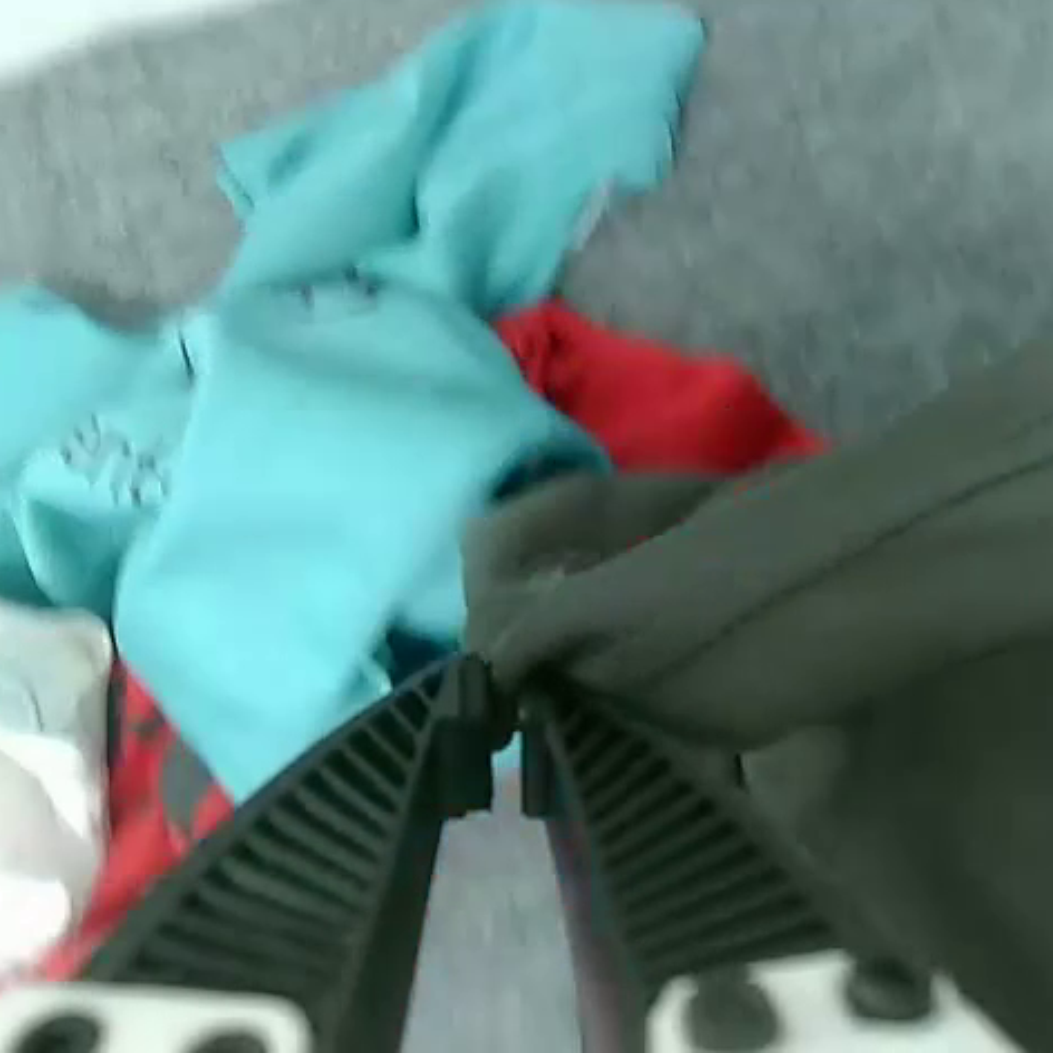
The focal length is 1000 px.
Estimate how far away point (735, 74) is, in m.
0.294
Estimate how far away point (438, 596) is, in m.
0.230
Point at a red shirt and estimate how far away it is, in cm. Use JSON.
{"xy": [645, 404], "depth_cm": 25.7}
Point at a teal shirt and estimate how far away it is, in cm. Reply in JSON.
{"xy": [286, 427], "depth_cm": 20.4}
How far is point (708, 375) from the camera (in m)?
0.255
